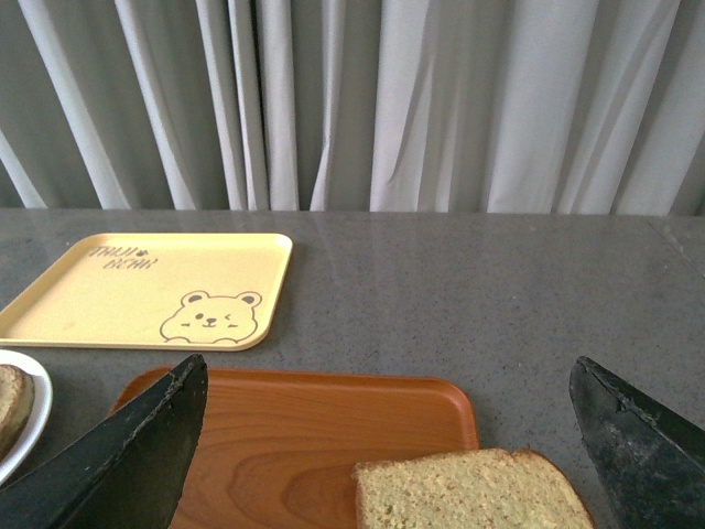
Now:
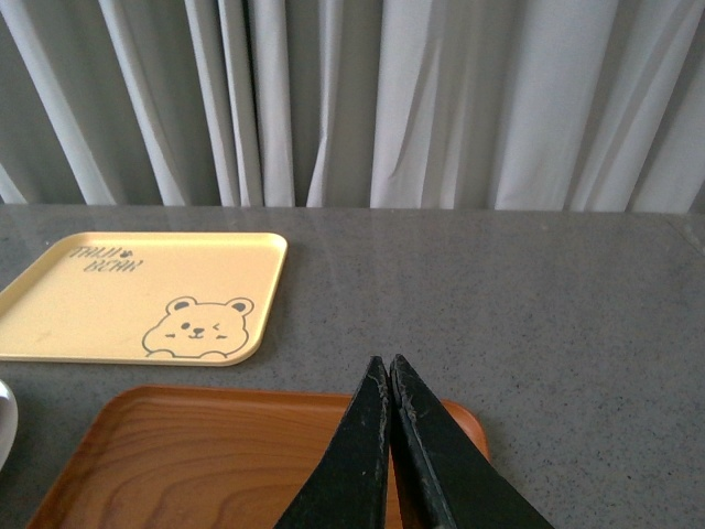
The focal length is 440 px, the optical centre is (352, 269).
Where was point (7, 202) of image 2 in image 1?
[28, 206]
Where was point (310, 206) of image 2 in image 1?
[313, 210]
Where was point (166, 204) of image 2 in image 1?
[178, 208]
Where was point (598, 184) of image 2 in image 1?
[583, 188]
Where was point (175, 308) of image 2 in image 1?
[189, 300]
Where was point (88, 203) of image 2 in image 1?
[104, 207]
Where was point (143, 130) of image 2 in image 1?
[158, 138]
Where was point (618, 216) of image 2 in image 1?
[602, 218]
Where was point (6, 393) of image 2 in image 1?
[41, 373]
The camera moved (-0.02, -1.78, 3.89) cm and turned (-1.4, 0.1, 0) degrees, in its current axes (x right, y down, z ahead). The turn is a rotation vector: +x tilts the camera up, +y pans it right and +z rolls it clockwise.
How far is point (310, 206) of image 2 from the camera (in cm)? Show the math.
In image 1: (313, 210)
Lens distortion: small
Corrected for the turn = (313, 210) rotated by (1.4, -0.1, 0) degrees = (312, 199)
Shift in y = 199 - 206 = -7 px, too small to triangulate
Estimated depth ≈ 66.0 cm
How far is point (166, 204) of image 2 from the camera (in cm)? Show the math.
In image 1: (178, 208)
Lens distortion: small
Corrected for the turn = (178, 208) rotated by (1.4, -0.1, 0) degrees = (176, 197)
Shift in x = 176 - 166 = 10 px
Pixels from centre = 176 - 352 = -176 px
Depth = (focal length · move right - pixels from centre · move ahead) / shift = (440 · (-0.02) - (-176) · 3.89) / 10 = (-8.8 - (-684.64)) / 10 = 675.84 / 10 = 67.6 cm
